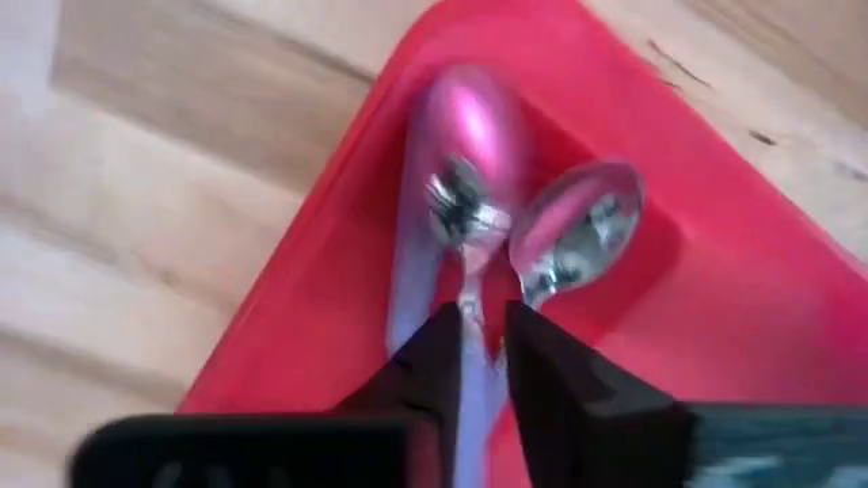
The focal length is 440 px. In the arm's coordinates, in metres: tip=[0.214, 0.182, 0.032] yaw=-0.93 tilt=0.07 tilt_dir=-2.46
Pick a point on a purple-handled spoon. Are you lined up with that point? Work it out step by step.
Purple-handled spoon: at (467, 176)
Going straight down, the gripper lands at: (477, 265)
Gap right in the image: about -0.003 m
Gap up in the image: about 0.027 m
Image right, in the arm's axes = (cos(yaw), sin(yaw)) = (cos(-0.93), sin(-0.93)) = (0.598, -0.802)
Image up, in the arm's axes = (-sin(yaw), cos(yaw)) = (0.802, 0.598)
Move = gap right * image right + gap up * image up = -0.003 * (0.598, -0.802) + 0.027 * (0.802, 0.598) = (0.020, 0.019) m
Goal = tip + move = (0.214, 0.182) + (0.020, 0.019) = (0.234, 0.201) m
Distance to move = sqrt(0.020^2 + 0.019^2) = 0.028 m
Lined up (within 0.02 m)? 0.028 >= 0.02, so no
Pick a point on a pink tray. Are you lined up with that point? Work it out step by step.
Pink tray: at (760, 338)
Going straight down, the gripper lands at: (477, 265)
Gap right in the image: about 0.116 m
Gap up in the image: about -0.042 m
Image right, in the arm's axes = (cos(yaw), sin(yaw)) = (cos(-0.93), sin(-0.93)) = (0.598, -0.802)
Image up, in the arm's axes = (-sin(yaw), cos(yaw)) = (0.802, 0.598)
Move = gap right * image right + gap up * image up = 0.116 * (0.598, -0.802) + (-0.042) * (0.802, 0.598) = (0.036, -0.118) m
Goal = tip + move = (0.214, 0.182) + (0.036, -0.118) = (0.250, 0.064) m
Distance to move = sqrt(0.036^2 + (-0.118)^2) = 0.123 m
Lined up (within 0.02 m)? 0.123 >= 0.02, so no
